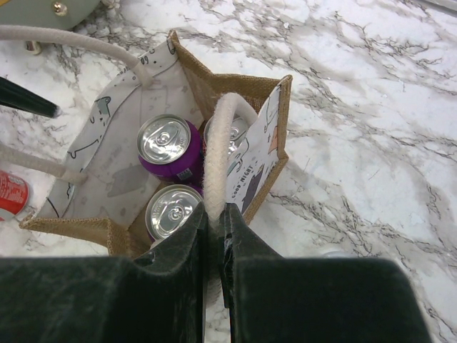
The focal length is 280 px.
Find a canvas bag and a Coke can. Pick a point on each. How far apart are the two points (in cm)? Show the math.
Canvas bag: pixel (110, 225), depth: about 20.8 cm
Coke can: pixel (172, 205), depth: about 24.6 cm
Gap across the image: about 4.0 cm
Depth gap = 24.6 - 20.8 = 3.8 cm
Total distance = sqrt(gap across the image^2 + depth gap^2) = sqrt(4.0^2 + 3.8^2) = 5.5 cm
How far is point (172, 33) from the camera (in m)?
0.260
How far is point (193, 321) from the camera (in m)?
0.065
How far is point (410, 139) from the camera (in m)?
0.363
